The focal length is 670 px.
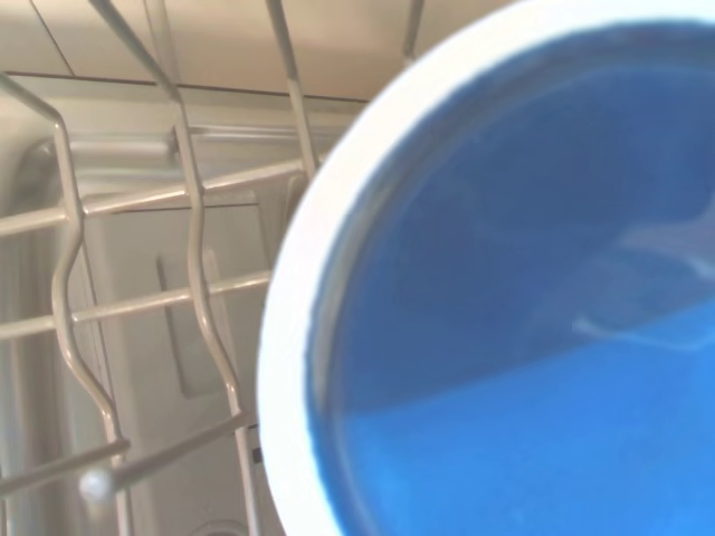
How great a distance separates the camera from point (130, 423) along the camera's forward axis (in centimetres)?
24.8

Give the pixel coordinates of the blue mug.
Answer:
[525,302]

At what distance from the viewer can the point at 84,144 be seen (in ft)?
0.859

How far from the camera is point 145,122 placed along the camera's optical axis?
0.277m

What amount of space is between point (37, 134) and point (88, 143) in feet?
0.064

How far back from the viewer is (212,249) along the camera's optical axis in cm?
27.9

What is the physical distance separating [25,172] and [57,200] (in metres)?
0.016

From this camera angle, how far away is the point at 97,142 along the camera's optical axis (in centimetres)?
26.5

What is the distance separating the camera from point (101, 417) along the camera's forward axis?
0.247 meters

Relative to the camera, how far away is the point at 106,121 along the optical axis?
0.268m

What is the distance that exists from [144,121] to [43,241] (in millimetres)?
65

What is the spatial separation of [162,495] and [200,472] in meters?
0.016

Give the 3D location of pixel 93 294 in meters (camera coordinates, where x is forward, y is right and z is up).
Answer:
(0.251, -0.102, -0.008)

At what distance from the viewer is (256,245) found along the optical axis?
290mm

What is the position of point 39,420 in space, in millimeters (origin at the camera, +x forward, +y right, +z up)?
(231, -112, -51)
